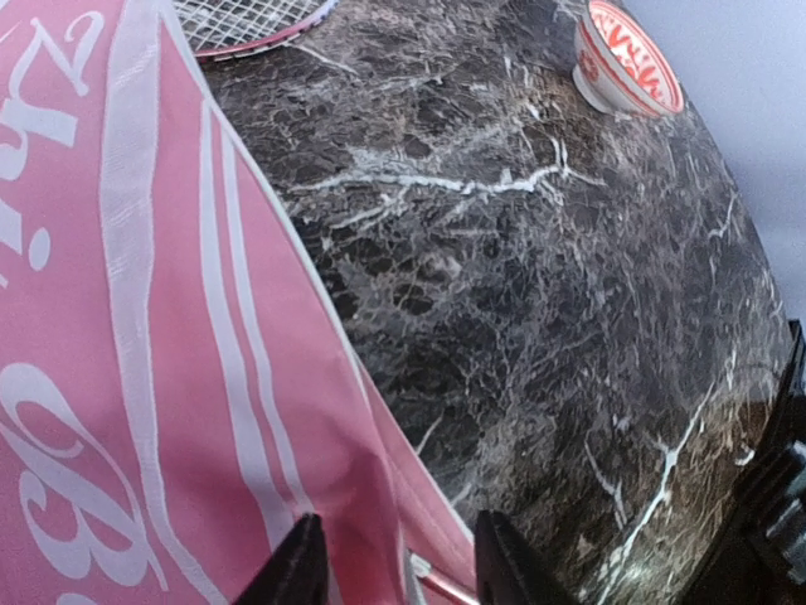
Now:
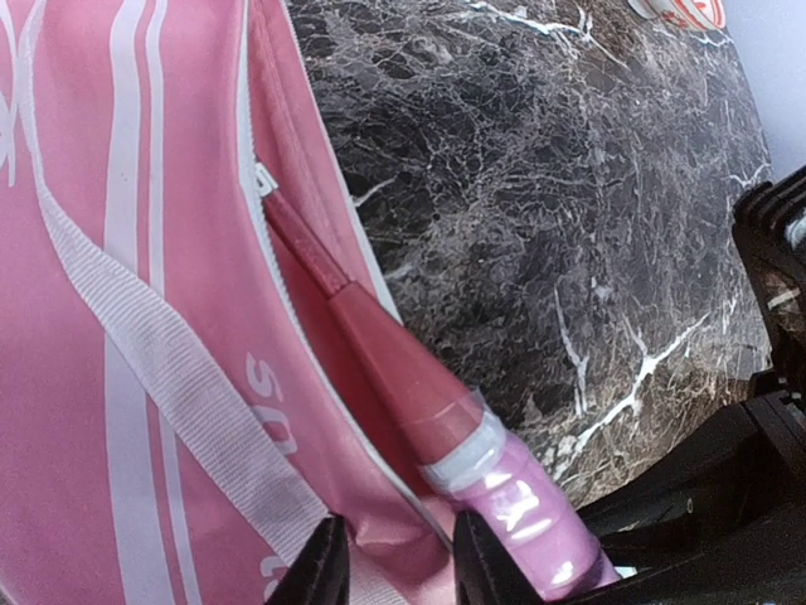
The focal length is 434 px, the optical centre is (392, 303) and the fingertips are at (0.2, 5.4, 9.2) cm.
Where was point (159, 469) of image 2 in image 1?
out of view
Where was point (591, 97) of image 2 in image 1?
[582, 240]
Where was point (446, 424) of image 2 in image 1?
out of view
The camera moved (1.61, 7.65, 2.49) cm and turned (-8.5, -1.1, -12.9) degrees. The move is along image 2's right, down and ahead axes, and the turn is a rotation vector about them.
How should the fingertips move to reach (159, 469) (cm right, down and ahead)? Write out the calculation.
Match in image 1: out of view, so can't triangulate
Depth by eye ≈ 12.5 cm
Right of the camera ≈ -7.9 cm
Down from the camera ≈ 5.6 cm
Offset = (right, down, depth) − fingertips = (-7.9, 5.6, 12.5) − (0.2, 5.4, 9.2) = (-8.1, 0.2, 3.3) cm
Between the fingers? no
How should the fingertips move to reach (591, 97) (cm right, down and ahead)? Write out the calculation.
Match in image 1: (582, 240)
Lens distortion: too large to triangulate
Depth by eye ≈ 22.4 cm
Right of the camera ≈ 12.1 cm
Down from the camera ≈ -12.5 cm
Offset = (right, down, depth) − fingertips = (12.1, -12.5, 22.4) − (0.2, 5.4, 9.2) = (11.9, -17.9, 13.2) cm
Between the fingers? no
